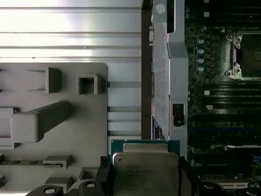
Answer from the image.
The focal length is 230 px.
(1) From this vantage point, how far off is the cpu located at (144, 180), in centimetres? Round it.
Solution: About 14 cm.
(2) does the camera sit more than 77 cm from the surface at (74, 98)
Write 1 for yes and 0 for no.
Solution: 0
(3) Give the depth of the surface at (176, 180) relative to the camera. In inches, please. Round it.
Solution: About 6 in.
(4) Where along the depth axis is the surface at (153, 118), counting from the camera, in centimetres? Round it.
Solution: About 35 cm.
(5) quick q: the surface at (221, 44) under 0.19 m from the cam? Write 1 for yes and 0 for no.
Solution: 0
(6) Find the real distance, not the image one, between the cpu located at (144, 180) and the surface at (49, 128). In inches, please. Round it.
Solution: About 7 in.
